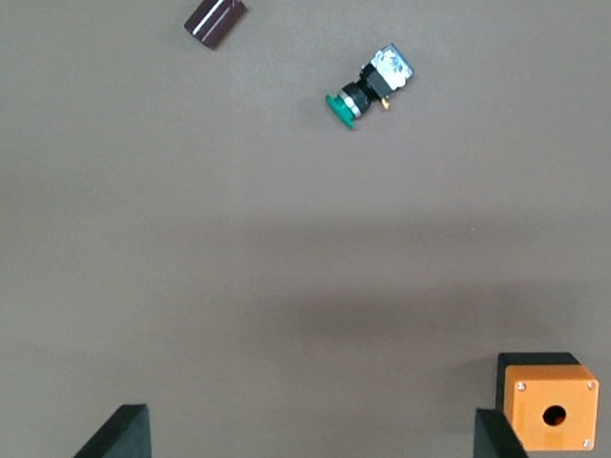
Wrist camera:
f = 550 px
range to point 97,219 ... 56.1cm
sensor-to-point 301,32 distance ... 50.6cm
camera range to point 441,140 ... 51.3cm
direct distance point 196,80–point 357,173 ... 17.4cm
